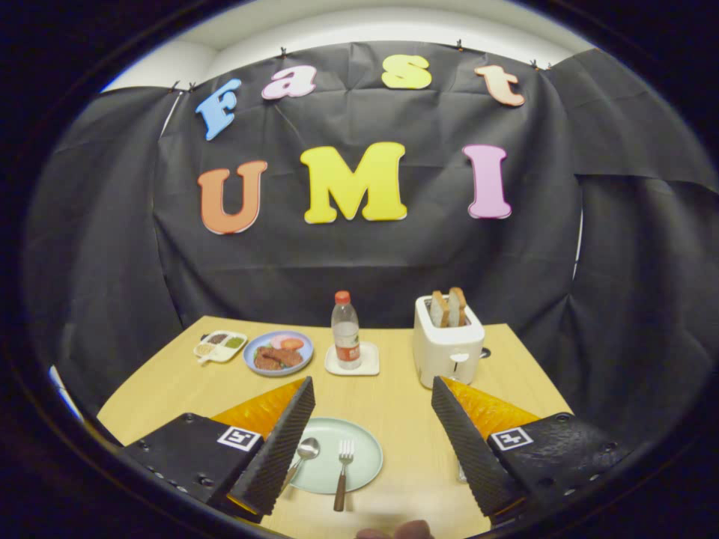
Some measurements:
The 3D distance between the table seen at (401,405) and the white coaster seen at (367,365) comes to 15.8cm.
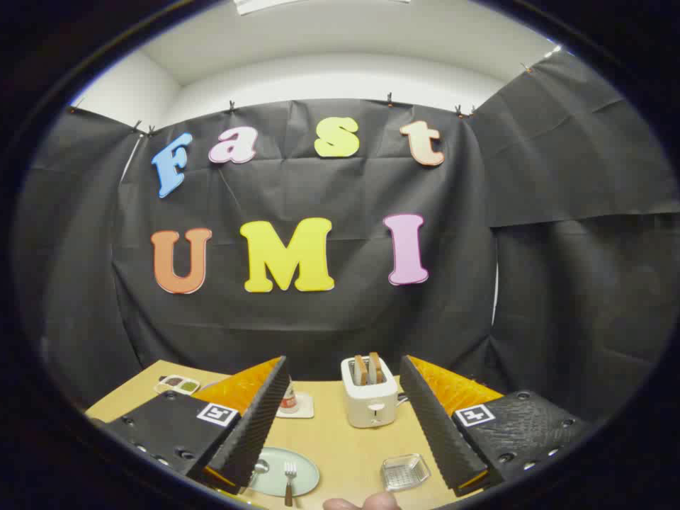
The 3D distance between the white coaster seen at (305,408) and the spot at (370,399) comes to 26.5cm.
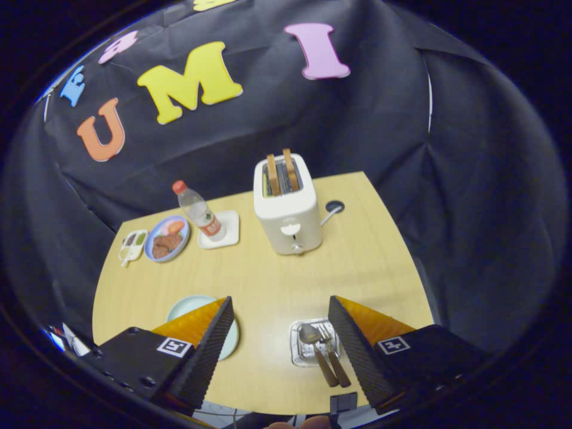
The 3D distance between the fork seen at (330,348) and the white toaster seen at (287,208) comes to 32.3cm.
